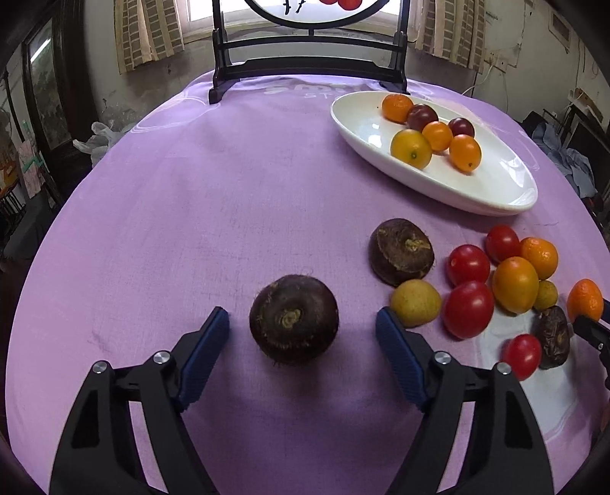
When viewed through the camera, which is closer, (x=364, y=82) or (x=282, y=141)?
(x=282, y=141)

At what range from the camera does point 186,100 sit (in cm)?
32.2

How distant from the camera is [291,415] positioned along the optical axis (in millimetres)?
90

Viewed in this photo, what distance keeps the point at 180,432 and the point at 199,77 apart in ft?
2.194

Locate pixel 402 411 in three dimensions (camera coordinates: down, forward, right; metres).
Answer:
(0.080, 0.088, 0.050)

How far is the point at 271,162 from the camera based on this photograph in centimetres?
19.6

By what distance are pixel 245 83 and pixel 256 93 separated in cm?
10.6

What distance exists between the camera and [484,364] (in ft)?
0.316

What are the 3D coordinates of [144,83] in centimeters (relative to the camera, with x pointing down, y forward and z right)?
(-84.6, 75.1, -79.2)

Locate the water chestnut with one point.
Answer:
[294, 317]

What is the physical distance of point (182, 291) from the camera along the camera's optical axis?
12.5 cm

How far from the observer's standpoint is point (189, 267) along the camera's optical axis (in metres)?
0.134

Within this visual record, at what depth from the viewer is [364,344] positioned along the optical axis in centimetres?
11.0

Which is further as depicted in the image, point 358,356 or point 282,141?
point 282,141

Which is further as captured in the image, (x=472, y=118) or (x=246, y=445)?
(x=472, y=118)

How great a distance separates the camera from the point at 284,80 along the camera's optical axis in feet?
1.203

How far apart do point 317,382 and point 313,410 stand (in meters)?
0.015

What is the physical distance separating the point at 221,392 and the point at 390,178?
199 mm
